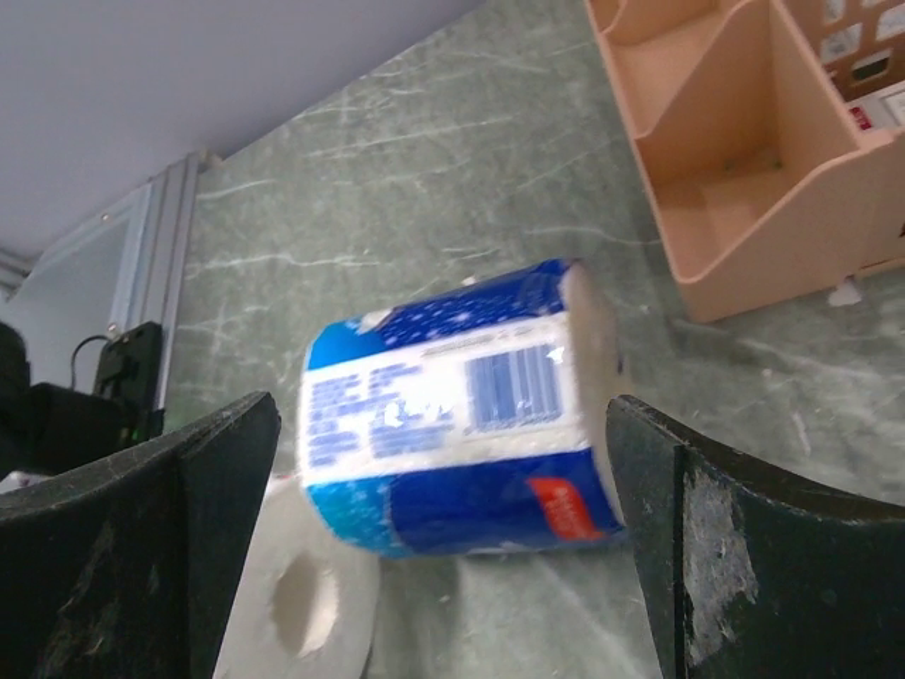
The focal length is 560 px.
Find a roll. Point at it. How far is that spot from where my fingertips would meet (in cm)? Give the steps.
Where the fingertips would meet: pixel (451, 398), depth: about 14.9 cm
Roll: pixel (454, 406), depth: about 17.8 cm
Forward = object depth - fingertip depth = 17.8 - 14.9 = 2.9 cm
Right of the fingertips: about 0.0 cm
Down from the fingertips: about 0.6 cm
Straight-line distance = sqrt(forward^2 + right^2 + down^2) = sqrt(2.9^2 + 0.0^2 + 0.6^2) = 3.0 cm
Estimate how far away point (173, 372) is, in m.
0.436
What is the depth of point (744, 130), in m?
0.261
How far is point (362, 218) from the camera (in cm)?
39.9
